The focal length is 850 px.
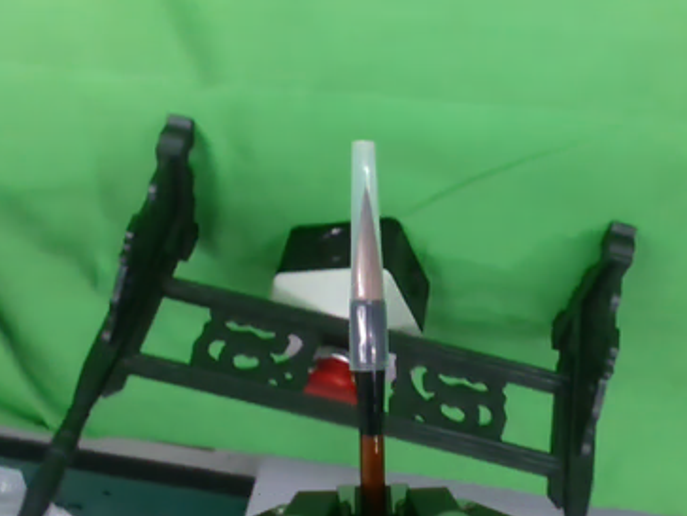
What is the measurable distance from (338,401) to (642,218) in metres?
0.19

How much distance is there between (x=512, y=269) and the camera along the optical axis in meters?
0.50

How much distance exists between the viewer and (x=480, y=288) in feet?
1.71

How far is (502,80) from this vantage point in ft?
1.28

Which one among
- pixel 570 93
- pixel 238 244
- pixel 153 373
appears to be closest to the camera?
pixel 570 93

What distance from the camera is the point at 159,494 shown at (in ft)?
4.06

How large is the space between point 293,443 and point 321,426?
0.05 meters

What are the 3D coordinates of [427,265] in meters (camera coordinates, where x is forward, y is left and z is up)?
(0.512, -0.051, -0.005)

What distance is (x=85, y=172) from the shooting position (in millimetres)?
508

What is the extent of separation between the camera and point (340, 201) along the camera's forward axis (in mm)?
482

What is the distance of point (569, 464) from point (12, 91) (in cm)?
34.8

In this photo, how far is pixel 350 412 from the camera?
16.64 inches

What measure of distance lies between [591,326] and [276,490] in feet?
1.81

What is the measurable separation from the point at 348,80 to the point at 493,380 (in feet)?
0.56

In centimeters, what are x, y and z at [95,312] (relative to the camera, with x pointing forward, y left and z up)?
(63.6, 18.2, -4.0)

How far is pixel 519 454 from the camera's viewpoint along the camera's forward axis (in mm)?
420

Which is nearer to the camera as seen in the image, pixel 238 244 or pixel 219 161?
pixel 219 161

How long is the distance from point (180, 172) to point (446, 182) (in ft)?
0.47

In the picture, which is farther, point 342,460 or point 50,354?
point 342,460

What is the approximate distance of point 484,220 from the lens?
469 millimetres

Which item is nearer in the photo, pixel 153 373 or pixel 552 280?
pixel 153 373

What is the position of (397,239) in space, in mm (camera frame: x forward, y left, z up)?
(480, -30, 11)

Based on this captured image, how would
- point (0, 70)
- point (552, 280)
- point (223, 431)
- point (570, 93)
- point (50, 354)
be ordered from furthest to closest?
point (223, 431) → point (50, 354) → point (552, 280) → point (0, 70) → point (570, 93)
